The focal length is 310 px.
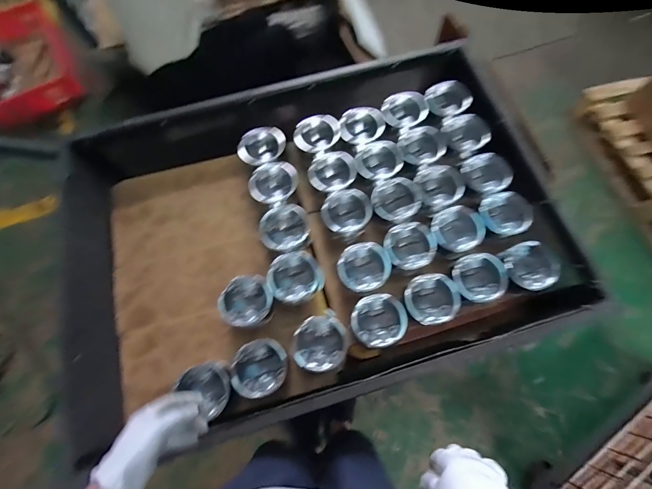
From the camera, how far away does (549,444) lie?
110.5 cm

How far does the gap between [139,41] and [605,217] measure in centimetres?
192.2

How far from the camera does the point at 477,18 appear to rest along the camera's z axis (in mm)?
2085

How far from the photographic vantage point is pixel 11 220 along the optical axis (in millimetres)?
1234

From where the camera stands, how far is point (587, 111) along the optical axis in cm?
139.9

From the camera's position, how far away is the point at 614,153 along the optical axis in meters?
1.348

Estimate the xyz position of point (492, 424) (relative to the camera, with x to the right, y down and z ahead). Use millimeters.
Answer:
(625, 676, 1166)

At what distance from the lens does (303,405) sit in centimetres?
59.3

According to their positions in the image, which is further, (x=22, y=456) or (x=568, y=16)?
(x=568, y=16)

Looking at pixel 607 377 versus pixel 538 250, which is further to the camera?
pixel 607 377

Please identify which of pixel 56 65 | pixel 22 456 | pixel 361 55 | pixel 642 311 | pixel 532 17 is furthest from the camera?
pixel 532 17

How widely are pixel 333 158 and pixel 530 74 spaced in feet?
4.526

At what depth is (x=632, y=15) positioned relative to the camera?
1.589 meters

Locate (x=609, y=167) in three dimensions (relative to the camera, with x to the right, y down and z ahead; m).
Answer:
(1.240, -0.337, 1.357)

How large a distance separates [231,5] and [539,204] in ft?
4.450

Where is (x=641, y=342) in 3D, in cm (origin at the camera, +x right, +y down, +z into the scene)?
(117.1, 36.5, 115.5)

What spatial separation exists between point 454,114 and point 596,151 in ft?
3.285

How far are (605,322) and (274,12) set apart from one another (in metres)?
1.826

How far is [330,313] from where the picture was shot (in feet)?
2.558

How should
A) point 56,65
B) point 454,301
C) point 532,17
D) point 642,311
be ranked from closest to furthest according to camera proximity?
point 454,301 < point 642,311 < point 56,65 < point 532,17

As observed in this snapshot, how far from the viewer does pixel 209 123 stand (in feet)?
3.685

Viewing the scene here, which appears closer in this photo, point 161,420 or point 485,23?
point 161,420

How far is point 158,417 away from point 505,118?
3.106 ft
